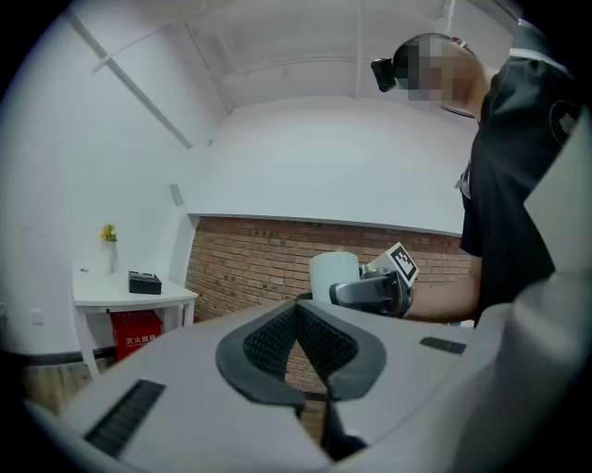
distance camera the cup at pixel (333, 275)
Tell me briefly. Close to 7.2 inches.
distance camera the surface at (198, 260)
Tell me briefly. Close to 46.4 inches.
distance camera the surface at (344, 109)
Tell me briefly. Close to 46.1 inches.
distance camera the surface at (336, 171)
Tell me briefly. Close to 38.6 inches.
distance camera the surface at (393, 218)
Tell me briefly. Close to 32.6 inches.
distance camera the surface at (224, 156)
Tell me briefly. Close to 49.4 inches.
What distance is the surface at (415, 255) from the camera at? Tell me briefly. The depth is 34.4 inches.
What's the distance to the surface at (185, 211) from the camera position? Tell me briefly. It's 45.3 inches away.
